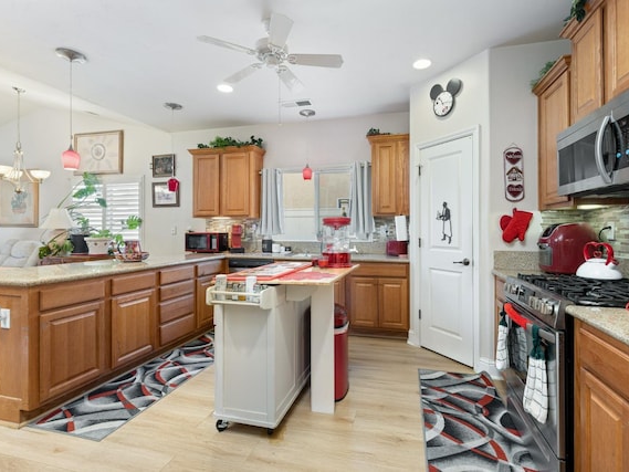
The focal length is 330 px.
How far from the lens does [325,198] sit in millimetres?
4677

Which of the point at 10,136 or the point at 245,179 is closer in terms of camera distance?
the point at 245,179

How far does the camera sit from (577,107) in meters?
2.02

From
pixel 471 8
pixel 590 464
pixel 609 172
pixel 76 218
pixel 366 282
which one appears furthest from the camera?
pixel 76 218

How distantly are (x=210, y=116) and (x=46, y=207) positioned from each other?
3.70 meters

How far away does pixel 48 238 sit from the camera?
19.1ft

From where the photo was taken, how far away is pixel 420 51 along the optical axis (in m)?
2.88

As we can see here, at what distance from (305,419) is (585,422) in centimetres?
154

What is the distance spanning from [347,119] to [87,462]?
434 centimetres

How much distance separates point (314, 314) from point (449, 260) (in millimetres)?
1637

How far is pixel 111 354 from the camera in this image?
2.73m

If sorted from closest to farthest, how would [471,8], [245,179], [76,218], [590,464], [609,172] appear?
1. [590,464]
2. [609,172]
3. [471,8]
4. [245,179]
5. [76,218]

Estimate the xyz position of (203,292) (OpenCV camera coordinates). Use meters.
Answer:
(-1.32, 0.68, 3.98)

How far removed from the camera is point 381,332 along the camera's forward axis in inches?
150

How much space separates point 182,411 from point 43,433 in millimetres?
790

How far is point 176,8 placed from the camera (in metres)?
2.43

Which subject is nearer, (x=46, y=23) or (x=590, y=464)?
(x=590, y=464)

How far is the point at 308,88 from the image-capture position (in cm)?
371

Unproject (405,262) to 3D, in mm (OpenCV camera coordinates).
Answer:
(1037, 301, 3658)

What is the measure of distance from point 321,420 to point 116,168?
539 centimetres

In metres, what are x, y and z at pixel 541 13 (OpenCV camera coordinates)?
(1.67, -1.64, 2.32)

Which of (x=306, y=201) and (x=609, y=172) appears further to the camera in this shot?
(x=306, y=201)

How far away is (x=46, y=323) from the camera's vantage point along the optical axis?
225 centimetres
